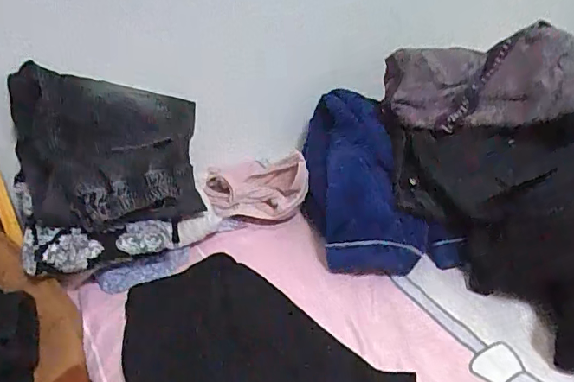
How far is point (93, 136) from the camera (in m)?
0.78
